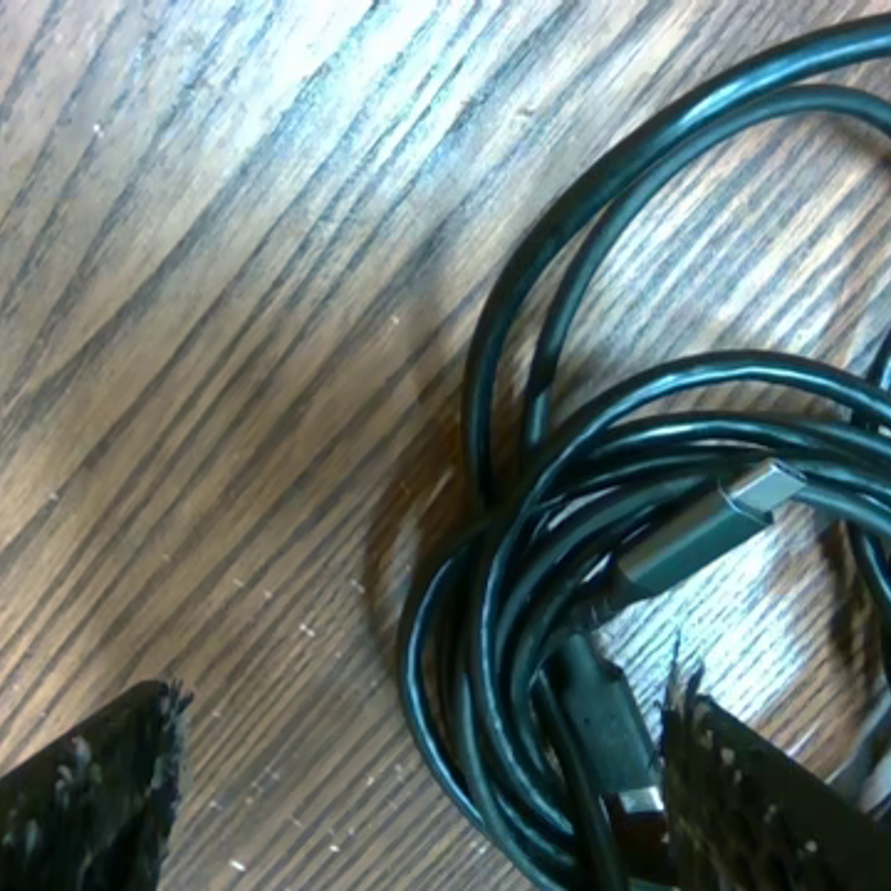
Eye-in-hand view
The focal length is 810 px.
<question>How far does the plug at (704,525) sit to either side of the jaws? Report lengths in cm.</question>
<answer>right by 4.0 cm</answer>
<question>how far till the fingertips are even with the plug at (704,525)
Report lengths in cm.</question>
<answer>about 2.8 cm</answer>
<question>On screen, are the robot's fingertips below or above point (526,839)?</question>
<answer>above</answer>
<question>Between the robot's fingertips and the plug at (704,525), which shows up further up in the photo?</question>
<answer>the plug at (704,525)</answer>
